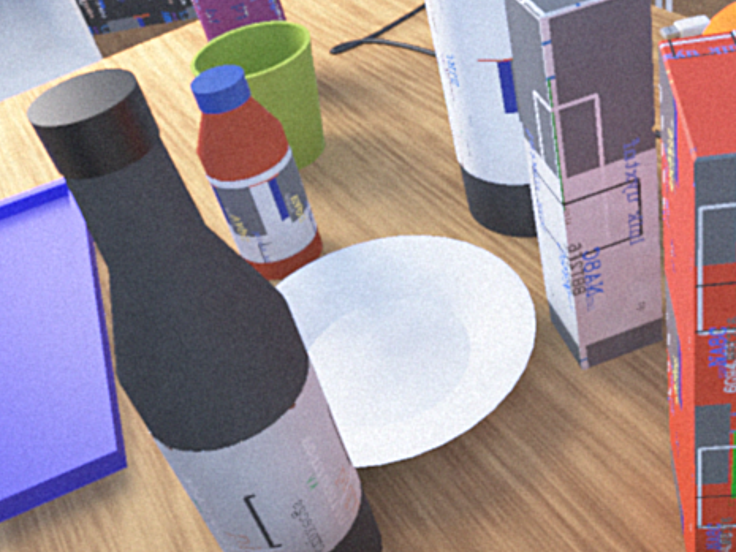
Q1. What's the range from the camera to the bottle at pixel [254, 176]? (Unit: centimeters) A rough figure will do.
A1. 49 centimetres.

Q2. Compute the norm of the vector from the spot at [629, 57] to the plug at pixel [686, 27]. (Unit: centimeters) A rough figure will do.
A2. Around 36 centimetres, point to point.

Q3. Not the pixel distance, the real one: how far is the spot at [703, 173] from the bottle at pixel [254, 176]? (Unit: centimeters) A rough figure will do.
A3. 32 centimetres

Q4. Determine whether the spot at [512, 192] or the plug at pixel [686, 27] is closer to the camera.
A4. The nearer one is the spot at [512, 192].

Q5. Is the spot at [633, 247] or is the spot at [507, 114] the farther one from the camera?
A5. The spot at [507, 114] sits farther back.

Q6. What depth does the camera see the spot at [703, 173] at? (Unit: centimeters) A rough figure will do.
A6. Looks like 20 centimetres.

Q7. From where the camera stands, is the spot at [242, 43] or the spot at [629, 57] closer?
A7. The spot at [629, 57] is the nearer one.

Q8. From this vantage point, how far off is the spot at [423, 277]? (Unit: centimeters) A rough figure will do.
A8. Roughly 49 centimetres from the viewpoint.

